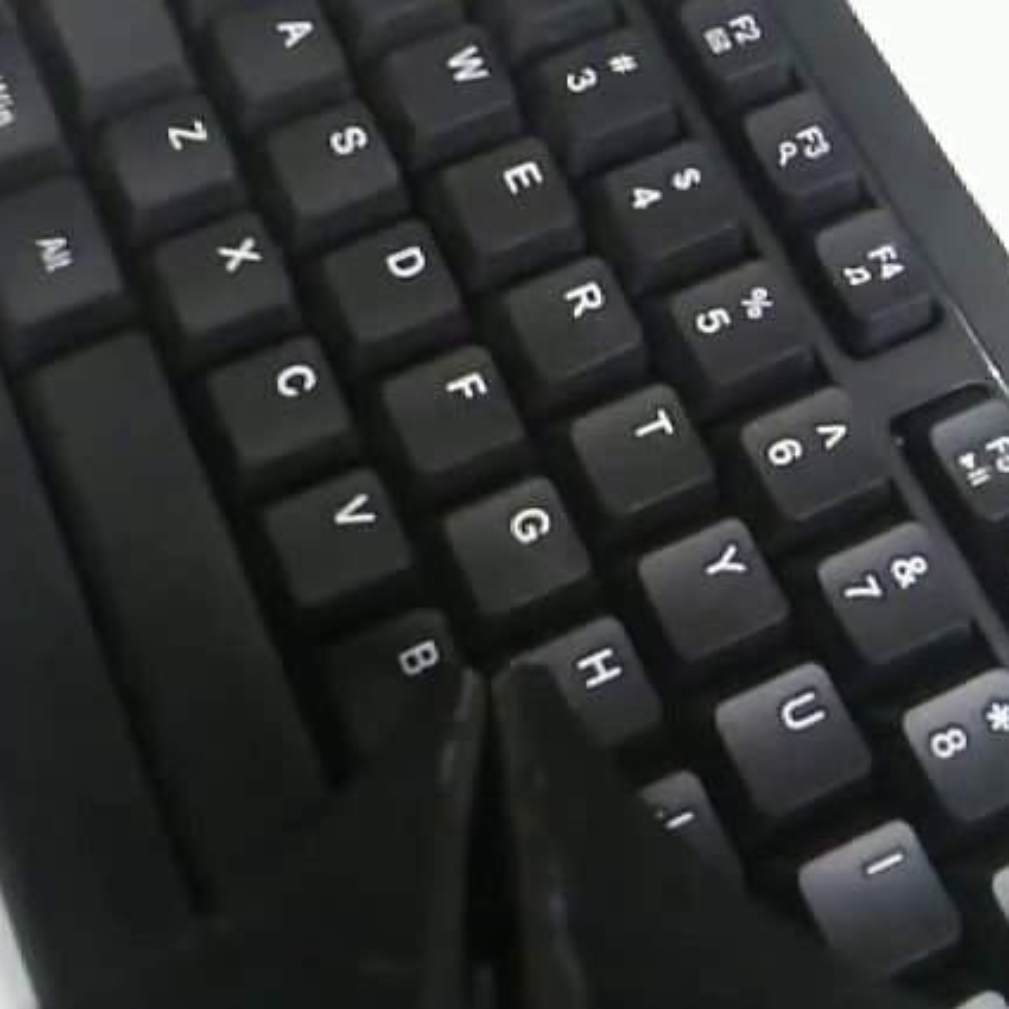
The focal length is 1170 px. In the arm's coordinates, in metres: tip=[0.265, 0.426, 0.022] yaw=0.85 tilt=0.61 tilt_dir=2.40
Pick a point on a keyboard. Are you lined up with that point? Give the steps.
Keyboard: at (338, 331)
Going straight down, the gripper lands at: (481, 811)
Error right in the picture: about -0.019 m
Error up in the picture: about 0.058 m
Picture right, in the arm's axes = (cos(yaw), sin(yaw)) = (cos(0.85), sin(0.85)) = (0.660, 0.751)
Picture up, in the arm's axes = (-sin(yaw), cos(yaw)) = (-0.751, 0.660)
Move = error right * picture right + error up * picture up = -0.019 * (0.660, 0.751) + 0.058 * (-0.751, 0.660) = (-0.056, 0.024) m
Target = tip + move = (0.265, 0.426) + (-0.056, 0.024) = (0.209, 0.450) m
Distance to move = sqrt((-0.056)^2 + 0.024^2) = 0.061 m
Lined up (within 0.02 m)? 0.061 >= 0.02, so no
